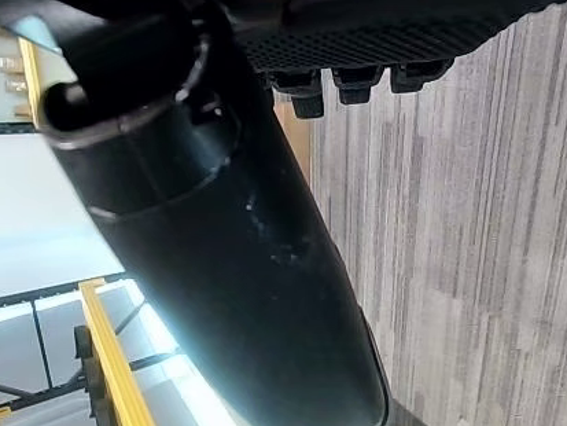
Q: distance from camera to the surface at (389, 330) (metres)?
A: 1.008 metres
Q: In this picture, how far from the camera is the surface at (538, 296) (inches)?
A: 27.1 inches
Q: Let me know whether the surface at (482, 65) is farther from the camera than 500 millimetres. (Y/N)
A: Y
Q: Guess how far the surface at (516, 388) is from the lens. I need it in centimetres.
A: 74.1 centimetres
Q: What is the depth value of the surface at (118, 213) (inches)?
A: 2.6 inches
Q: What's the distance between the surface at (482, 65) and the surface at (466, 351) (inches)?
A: 21.9 inches
